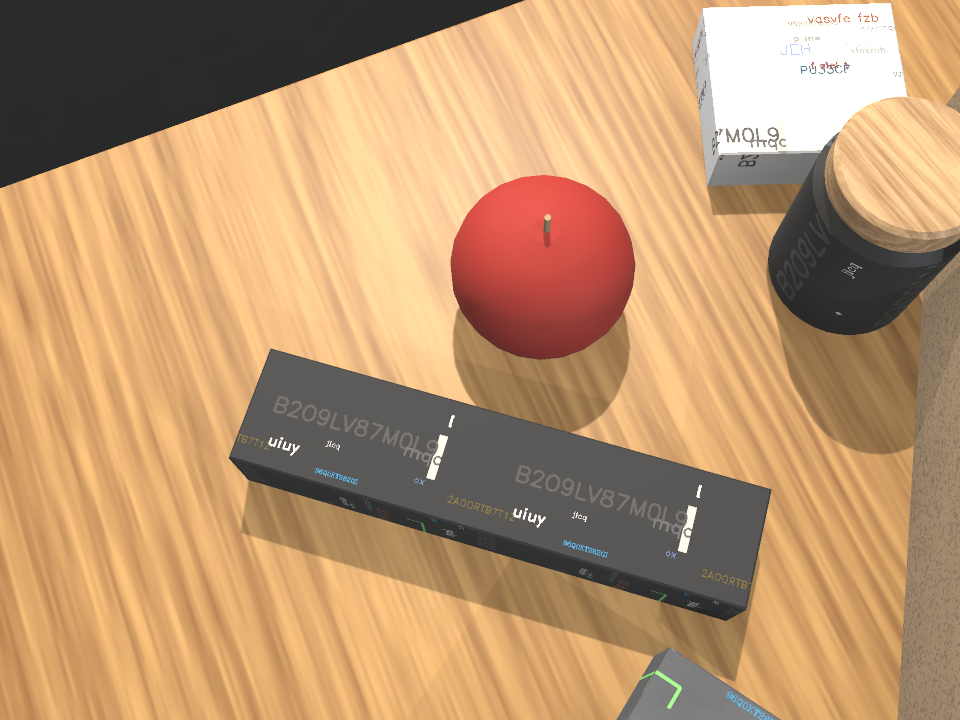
the spot at (x=882, y=325) range from camera ... 46.1 cm.
the jar located at (x=872, y=218) range from camera ... 38.4 cm.
the box located at (x=504, y=484) range from camera ... 41.1 cm.
the spot at (x=772, y=8) range from camera ... 49.2 cm.
the spot at (x=275, y=213) range from camera ... 49.2 cm.
the spot at (x=937, y=337) range from camera ... 44.8 cm.
